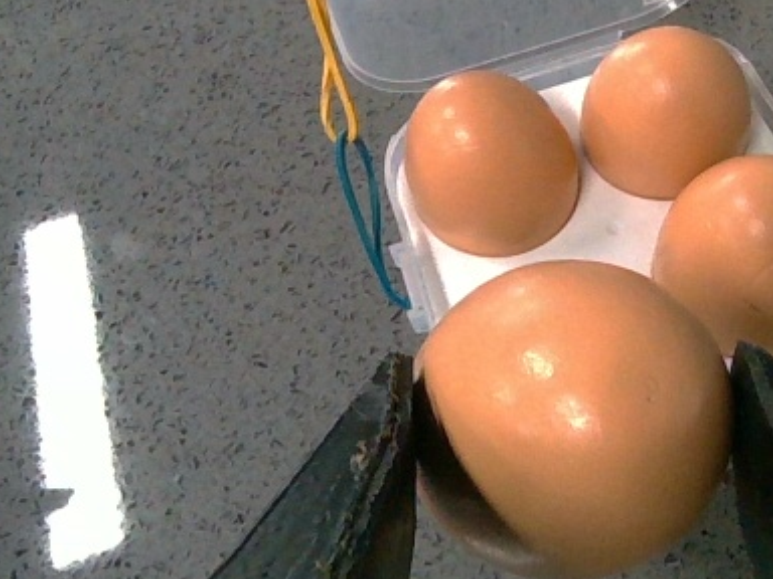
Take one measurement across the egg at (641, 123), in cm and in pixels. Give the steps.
Real size ≈ 4.2 cm
Endpoints: (590, 159), (733, 61)
Apparent size = sqrt((733 - 590)^2 + (159 - 61)^2) = 173 px
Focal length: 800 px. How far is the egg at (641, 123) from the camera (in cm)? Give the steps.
Distance from the camera = focal length * real size / apparent size = 800 * 4.2 / 173 = 19.4 cm
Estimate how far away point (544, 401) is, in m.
0.089
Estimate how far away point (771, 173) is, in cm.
16.6
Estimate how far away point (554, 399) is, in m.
0.089
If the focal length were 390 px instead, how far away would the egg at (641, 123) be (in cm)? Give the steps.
Distance from the camera = focal length * real size / apparent size = 390 * 4.2 / 173 = 9.5 cm
